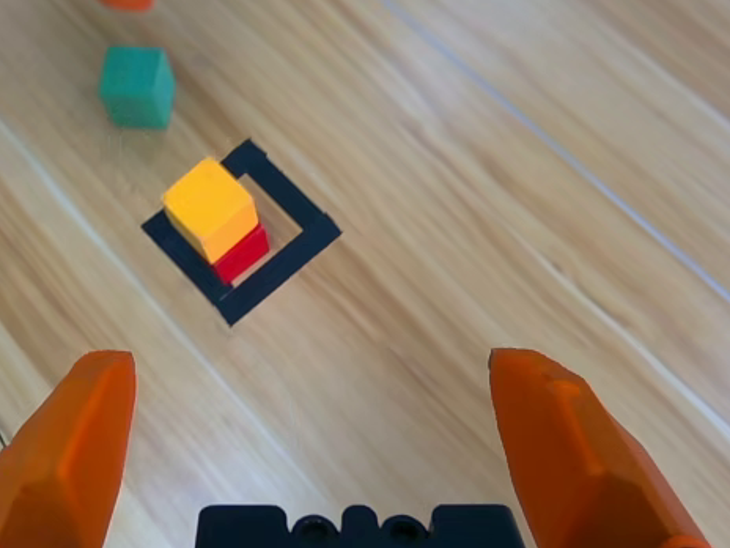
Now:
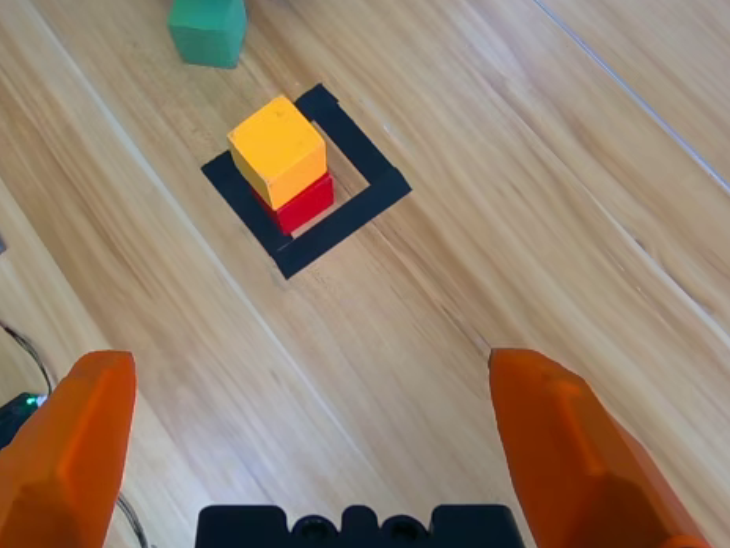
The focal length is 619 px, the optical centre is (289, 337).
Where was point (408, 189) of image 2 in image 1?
[338, 232]
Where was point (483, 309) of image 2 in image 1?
[418, 340]
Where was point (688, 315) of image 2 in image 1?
[605, 330]
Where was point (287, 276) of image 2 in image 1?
[230, 323]
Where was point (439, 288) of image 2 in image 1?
[375, 324]
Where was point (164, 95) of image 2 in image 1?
[101, 159]
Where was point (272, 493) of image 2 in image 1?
hidden
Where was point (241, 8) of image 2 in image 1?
[169, 73]
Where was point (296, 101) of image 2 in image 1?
[226, 158]
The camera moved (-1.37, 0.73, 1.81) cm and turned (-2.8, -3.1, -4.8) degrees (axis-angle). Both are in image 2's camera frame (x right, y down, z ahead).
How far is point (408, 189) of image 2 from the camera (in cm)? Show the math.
Same point in image 1: (338, 232)
Lens distortion: small
Without the rotation = (338, 232) rotated by (2.8, 3.1, 4.8) degrees = (383, 206)
Parallax in x = 383 − 408 = -25 px
Pixels from centre = 383 − 289 = 94 px
Depth = (focal length × move right − pixels from centre × move ahead) ÷ parallax = (619 × (-1.37) − 94 × 1.81) ÷ (-25) = (-848.03 − 170.14) ÷ (-25) = -1018.17 ÷ (-25) = 40.7 cm
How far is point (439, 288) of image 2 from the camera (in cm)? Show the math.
Same point in image 1: (375, 324)
Lens distortion: small
Without the rotation = (375, 324) rotated by (2.8, 3.1, 4.8) degrees = (412, 302)
Parallax in x = 412 − 439 = -27 px
Pixels from centre = 412 − 289 = 123 px
Depth = (focal length × move right − pixels from centre × move ahead) ÷ parallax = (619 × (-1.37) − 123 × 1.81) ÷ (-27) = (-848.03 − 222.63) ÷ (-27) = -1070.66 ÷ (-27) = 39.7 cm
